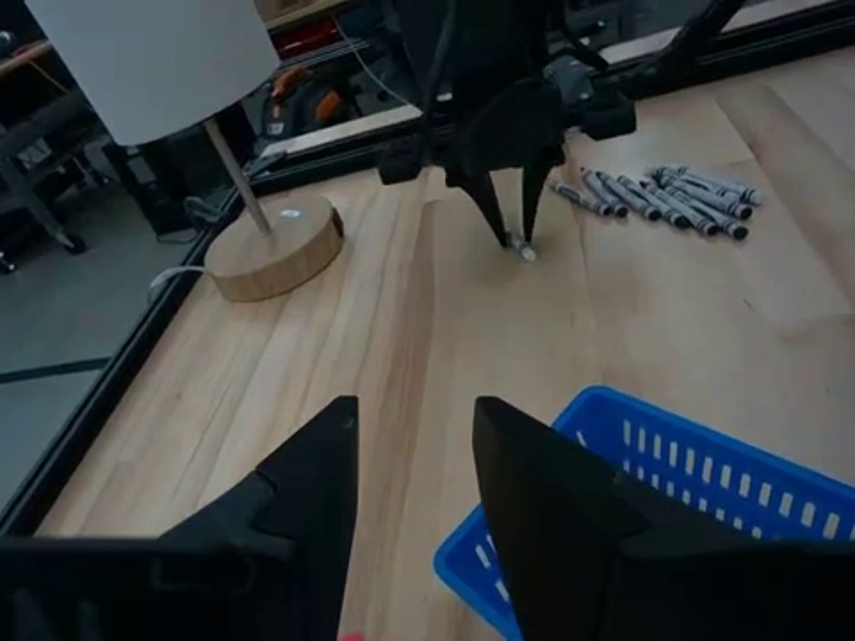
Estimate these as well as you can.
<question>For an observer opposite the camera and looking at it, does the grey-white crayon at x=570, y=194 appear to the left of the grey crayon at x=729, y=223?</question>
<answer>no</answer>
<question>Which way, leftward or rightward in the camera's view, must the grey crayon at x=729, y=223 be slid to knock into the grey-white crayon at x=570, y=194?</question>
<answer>leftward</answer>
